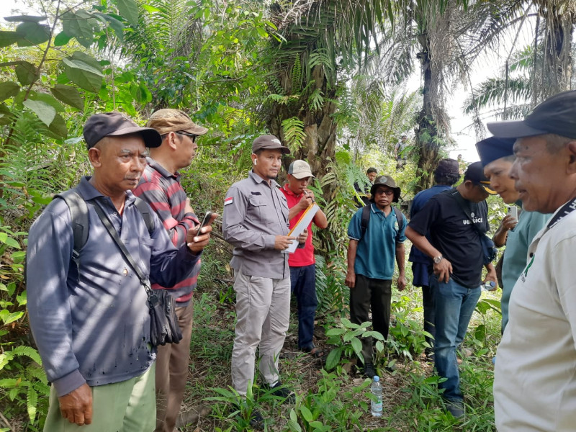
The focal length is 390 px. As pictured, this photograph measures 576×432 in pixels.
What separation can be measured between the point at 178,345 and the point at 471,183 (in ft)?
8.92

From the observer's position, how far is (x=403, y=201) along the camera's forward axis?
11.9 m

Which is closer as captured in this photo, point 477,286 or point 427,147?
point 477,286

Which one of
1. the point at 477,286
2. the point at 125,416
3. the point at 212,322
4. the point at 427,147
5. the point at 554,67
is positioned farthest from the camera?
the point at 427,147

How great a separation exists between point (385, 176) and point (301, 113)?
1.59 metres

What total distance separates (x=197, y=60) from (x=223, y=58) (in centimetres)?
45

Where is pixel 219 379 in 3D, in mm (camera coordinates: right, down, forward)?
(-642, 1523, 3596)

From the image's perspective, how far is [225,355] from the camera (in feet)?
12.9

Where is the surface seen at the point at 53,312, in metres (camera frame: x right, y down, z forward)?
(-0.90, 0.37, 1.49)

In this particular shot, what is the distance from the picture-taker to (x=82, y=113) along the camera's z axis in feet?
14.0

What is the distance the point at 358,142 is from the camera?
7113mm

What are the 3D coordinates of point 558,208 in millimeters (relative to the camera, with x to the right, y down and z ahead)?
(913, -26, 1300)

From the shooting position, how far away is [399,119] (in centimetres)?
1580

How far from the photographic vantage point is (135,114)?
4371 mm

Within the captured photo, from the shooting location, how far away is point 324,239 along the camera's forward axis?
5.21m

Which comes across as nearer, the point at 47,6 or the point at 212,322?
the point at 47,6

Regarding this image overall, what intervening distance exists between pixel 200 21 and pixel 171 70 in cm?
140

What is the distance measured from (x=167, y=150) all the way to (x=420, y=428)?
2.79 metres

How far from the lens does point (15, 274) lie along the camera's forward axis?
2783 millimetres

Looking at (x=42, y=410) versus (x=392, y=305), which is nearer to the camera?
(x=42, y=410)

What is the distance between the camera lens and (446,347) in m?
3.33

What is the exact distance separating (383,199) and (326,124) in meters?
1.52

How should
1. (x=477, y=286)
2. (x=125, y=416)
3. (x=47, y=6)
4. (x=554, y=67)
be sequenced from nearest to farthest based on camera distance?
(x=125, y=416) < (x=47, y=6) < (x=477, y=286) < (x=554, y=67)
